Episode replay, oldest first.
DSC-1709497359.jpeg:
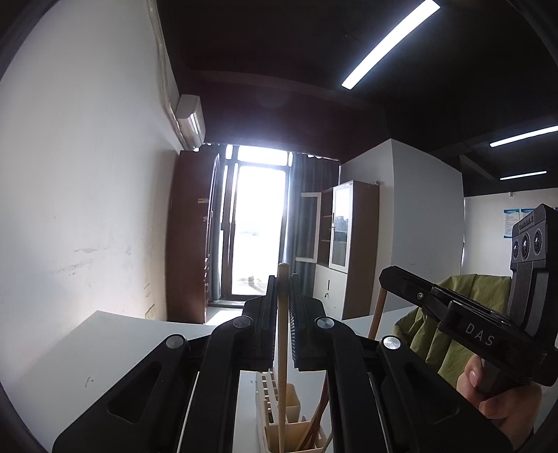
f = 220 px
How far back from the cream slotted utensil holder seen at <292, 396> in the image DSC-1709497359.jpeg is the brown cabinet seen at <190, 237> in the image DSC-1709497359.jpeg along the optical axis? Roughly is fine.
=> 178 centimetres
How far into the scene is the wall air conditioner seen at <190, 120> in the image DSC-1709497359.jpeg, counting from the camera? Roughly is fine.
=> 177 centimetres
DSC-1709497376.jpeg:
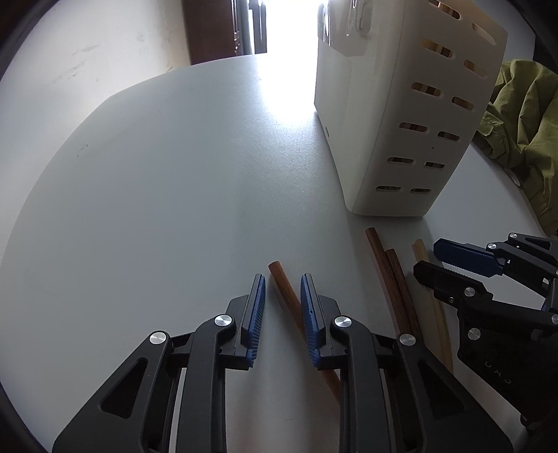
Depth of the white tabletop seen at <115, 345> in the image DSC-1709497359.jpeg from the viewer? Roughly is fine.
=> 47 centimetres
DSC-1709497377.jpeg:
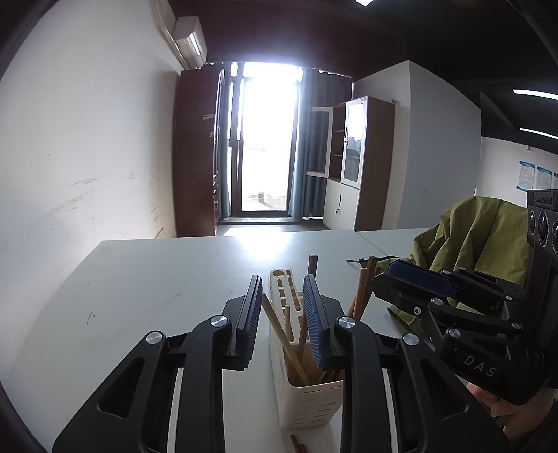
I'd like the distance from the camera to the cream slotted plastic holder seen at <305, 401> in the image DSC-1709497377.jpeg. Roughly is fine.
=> 17 centimetres
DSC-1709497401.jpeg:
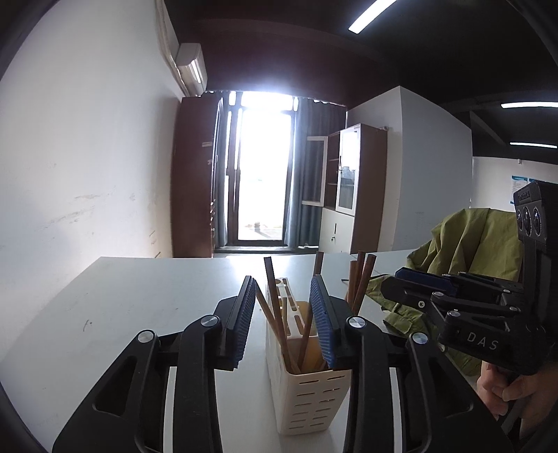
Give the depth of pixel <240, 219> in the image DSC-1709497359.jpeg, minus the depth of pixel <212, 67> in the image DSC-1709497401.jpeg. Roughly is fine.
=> 122 centimetres
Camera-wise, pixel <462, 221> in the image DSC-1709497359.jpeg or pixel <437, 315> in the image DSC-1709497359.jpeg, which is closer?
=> Pixel <437, 315> in the image DSC-1709497359.jpeg
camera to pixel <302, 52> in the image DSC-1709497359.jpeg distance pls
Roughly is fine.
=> 155 centimetres
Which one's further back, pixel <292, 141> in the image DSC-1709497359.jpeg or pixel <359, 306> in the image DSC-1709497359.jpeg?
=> Pixel <292, 141> in the image DSC-1709497359.jpeg
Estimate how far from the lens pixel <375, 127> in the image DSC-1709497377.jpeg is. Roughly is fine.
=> 198 centimetres
